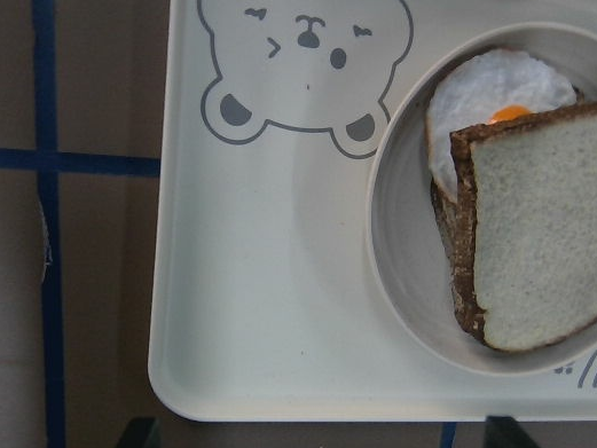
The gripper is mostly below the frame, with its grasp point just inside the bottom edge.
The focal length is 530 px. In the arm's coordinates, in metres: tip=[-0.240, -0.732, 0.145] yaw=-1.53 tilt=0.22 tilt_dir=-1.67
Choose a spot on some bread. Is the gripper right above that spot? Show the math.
Bread: at (536, 226)
Going straight down, the gripper lands at: (244, 309)
Offset right in the image ~ 0.147 m
Offset up in the image ~ 0.045 m
Image right, in the arm's axes = (cos(yaw), sin(yaw)) = (cos(-1.53), sin(-1.53)) = (0.041, -0.999)
Image up, in the arm's axes = (-sin(yaw), cos(yaw)) = (0.999, 0.041)
Move = offset right * image right + offset up * image up = 0.147 * (0.041, -0.999) + 0.045 * (0.999, 0.041) = (0.051, -0.145) m
Target = tip + move = (-0.240, -0.732) + (0.051, -0.145) = (-0.189, -0.877) m
Distance to move = sqrt(0.051**2 + (-0.145)**2) = 0.154 m
Lined up (within 0.02 m)? 0.154 >= 0.02, so no
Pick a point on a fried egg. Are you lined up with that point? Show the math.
Fried egg: at (503, 84)
Going straight down, the gripper lands at: (244, 309)
Offset right in the image ~ 0.138 m
Offset up in the image ~ 0.119 m
Image right, in the arm's axes = (cos(yaw), sin(yaw)) = (cos(-1.53), sin(-1.53)) = (0.041, -0.999)
Image up, in the arm's axes = (-sin(yaw), cos(yaw)) = (0.999, 0.041)
Move = offset right * image right + offset up * image up = 0.138 * (0.041, -0.999) + 0.119 * (0.999, 0.041) = (0.125, -0.133) m
Target = tip + move = (-0.240, -0.732) + (0.125, -0.133) = (-0.115, -0.865) m
Distance to move = sqrt(0.125**2 + (-0.133)**2) = 0.183 m
Lined up (within 0.02 m)? 0.183 >= 0.02, so no
